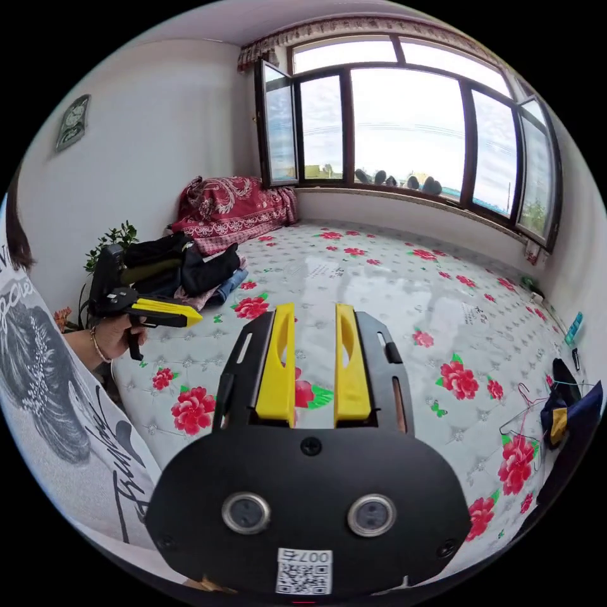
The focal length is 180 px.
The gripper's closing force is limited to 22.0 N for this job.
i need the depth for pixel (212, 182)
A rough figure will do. 1.07 m
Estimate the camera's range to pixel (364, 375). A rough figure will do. 0.07 m
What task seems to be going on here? Probably sorting or folding clothes
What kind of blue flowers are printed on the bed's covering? The printed flowers are red, not blue.
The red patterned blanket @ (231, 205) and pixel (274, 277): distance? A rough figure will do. 0.87 m
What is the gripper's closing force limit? 22.0 N
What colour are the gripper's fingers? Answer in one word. Yellow
